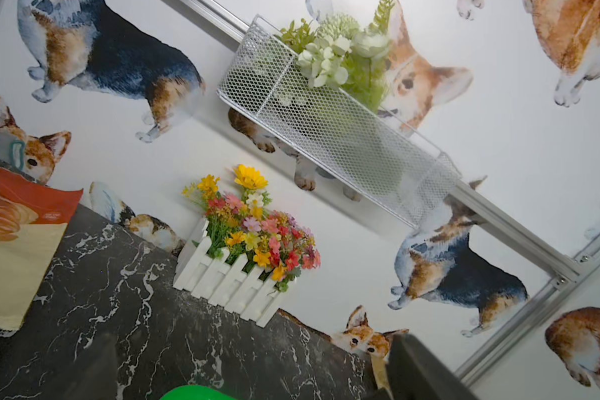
Q1. Is the tool tip left of the basket at pixel x=383, y=160? True or false?
A1. true

Q2. how far in front of the tool tip is the basket at pixel x=383, y=160, along the approach
I need it in cm.
A2. It's 38.4 centimeters.

